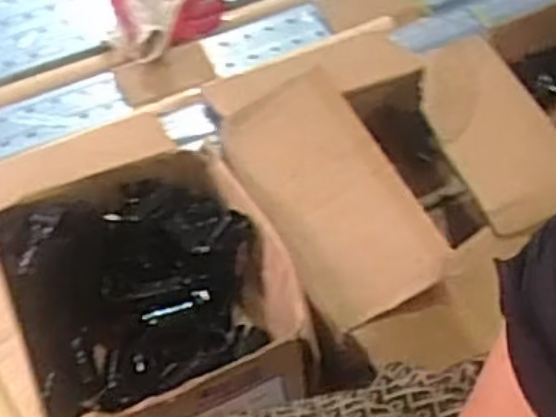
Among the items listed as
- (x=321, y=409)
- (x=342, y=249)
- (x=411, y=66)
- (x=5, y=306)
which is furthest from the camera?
(x=411, y=66)

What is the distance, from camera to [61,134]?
1150 mm

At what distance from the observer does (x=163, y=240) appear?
3.072 ft

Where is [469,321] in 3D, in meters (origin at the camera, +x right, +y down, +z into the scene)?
(0.186, 0.109, 0.844)

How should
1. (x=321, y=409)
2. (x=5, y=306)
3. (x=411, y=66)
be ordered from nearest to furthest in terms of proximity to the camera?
(x=321, y=409) < (x=5, y=306) < (x=411, y=66)

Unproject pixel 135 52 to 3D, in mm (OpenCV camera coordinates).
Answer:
(-194, -213, 1174)

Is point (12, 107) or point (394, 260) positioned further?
point (12, 107)

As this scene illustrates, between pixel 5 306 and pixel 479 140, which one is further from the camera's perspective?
pixel 479 140

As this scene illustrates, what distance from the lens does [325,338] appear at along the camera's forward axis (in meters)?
0.837

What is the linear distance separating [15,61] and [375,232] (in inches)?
23.73

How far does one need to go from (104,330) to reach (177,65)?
41.5cm

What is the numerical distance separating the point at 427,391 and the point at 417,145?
61.2cm

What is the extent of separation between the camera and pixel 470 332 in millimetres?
839

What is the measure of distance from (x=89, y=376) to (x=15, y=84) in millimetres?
466

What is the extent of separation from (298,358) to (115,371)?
0.220m

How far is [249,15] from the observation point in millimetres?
1261

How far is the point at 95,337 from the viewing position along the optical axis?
91.6 cm

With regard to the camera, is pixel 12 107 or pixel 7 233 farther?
pixel 12 107

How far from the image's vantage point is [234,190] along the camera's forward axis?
0.949m

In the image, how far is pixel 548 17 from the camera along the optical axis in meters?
1.093

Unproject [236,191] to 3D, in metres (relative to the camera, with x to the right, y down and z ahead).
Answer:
(-0.045, -0.018, 0.947)

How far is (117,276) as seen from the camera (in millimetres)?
923

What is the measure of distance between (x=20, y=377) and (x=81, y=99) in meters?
0.497
